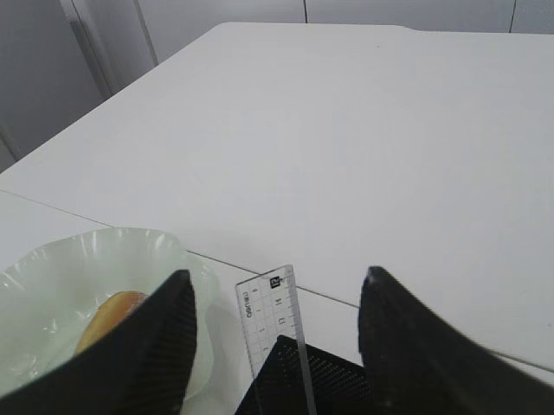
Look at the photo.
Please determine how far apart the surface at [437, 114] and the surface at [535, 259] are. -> The surface at [437, 114] and the surface at [535, 259] are 23.9 centimeters apart.
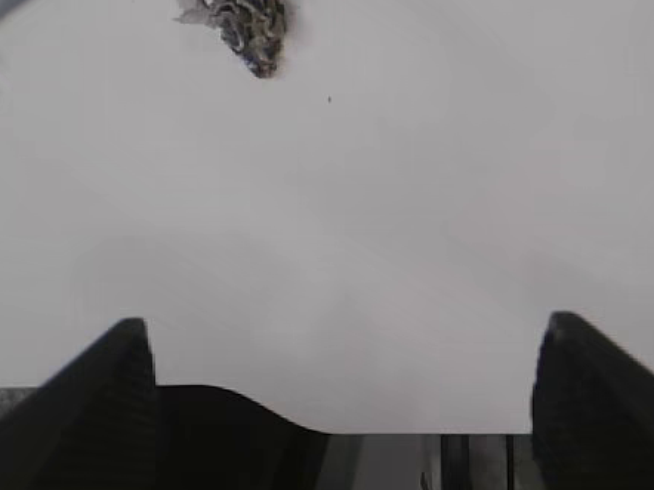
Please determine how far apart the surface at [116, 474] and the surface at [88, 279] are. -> The surface at [116, 474] and the surface at [88, 279] are 24.7 centimeters apart.
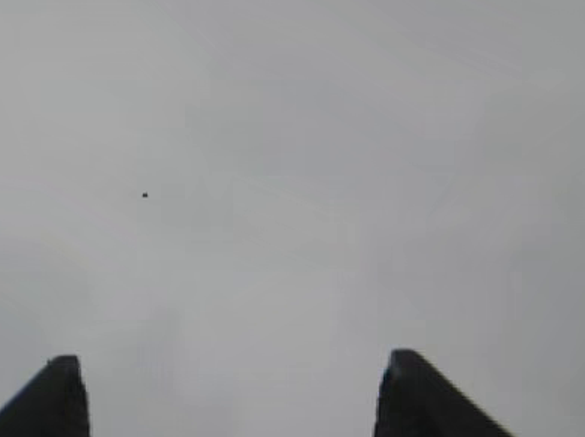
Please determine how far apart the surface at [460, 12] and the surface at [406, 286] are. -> The surface at [460, 12] and the surface at [406, 286] are 10.9 centimeters apart.
